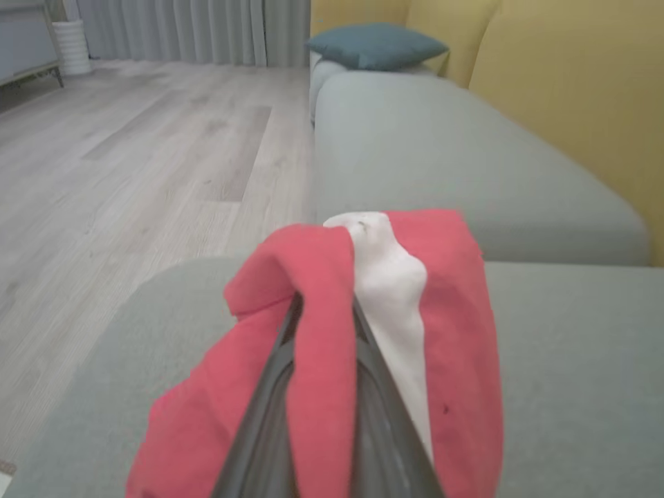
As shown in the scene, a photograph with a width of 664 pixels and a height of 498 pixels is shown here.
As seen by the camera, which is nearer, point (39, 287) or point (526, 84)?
point (39, 287)

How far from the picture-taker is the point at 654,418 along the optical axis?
9.19 inches

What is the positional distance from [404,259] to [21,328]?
92.3 cm

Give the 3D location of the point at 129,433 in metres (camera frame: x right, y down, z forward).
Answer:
(-0.137, 0.125, 0.217)

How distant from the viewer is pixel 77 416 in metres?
0.23

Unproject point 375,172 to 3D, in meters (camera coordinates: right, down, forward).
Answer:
(0.077, -0.136, 0.614)

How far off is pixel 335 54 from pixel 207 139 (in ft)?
2.31

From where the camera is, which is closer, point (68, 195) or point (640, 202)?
point (640, 202)

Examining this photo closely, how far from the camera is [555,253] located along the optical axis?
0.55 meters

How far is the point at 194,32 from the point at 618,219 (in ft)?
11.75

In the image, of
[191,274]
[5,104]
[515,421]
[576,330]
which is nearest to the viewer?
[515,421]

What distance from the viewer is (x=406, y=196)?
1.819 ft

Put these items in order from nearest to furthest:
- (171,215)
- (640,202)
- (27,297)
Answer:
(640,202) < (27,297) < (171,215)

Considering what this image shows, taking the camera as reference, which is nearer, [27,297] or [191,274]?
[191,274]

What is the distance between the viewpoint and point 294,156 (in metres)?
1.53

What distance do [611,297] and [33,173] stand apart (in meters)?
1.74

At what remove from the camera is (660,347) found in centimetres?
29.1

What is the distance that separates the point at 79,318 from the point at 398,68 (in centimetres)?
146.4

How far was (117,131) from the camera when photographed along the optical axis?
64.69 inches

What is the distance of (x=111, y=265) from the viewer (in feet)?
2.86

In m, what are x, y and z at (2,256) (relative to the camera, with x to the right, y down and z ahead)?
(-0.901, 0.020, 0.869)

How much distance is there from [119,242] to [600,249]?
1.13 m

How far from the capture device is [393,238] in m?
0.13
